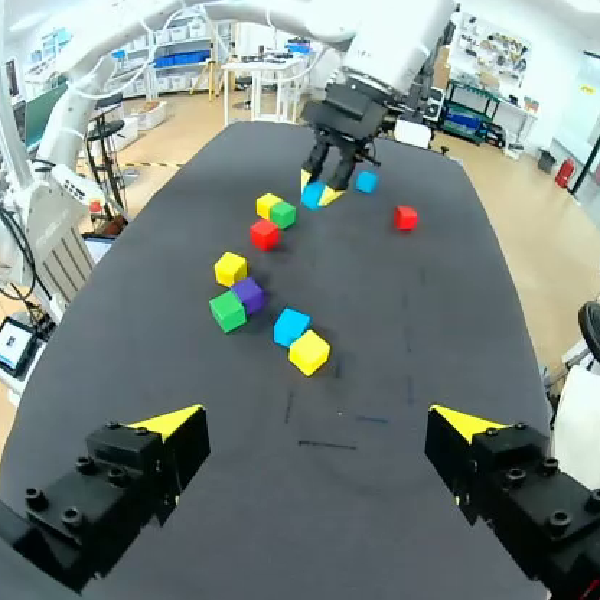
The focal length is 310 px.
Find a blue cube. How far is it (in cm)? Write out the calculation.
Pixel: (292, 325)
Edges: (282, 345), (299, 312)
Size in pixels = √((299 - 282)² + (345 - 312)²) = 37 px
Physical size ≈ 4.1 cm
Distance = focal length · physical size / size in pixels = 310 · 4.1 / 37 = 34.4 cm
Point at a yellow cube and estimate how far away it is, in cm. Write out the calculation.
Pixel: (310, 351)
Edges: (296, 365), (322, 339)
Size in pixels = √((322 - 296)² + (365 - 339)²) = 37 px
Physical size ≈ 3.8 cm
Distance = focal length · physical size / size in pixels = 310 · 3.8 / 37 = 31.8 cm
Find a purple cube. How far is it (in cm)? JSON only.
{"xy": [247, 289], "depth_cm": 34.4}
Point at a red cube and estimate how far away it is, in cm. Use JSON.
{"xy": [266, 234], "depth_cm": 41.0}
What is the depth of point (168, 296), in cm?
35.9
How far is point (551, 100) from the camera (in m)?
2.86
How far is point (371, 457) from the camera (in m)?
0.28
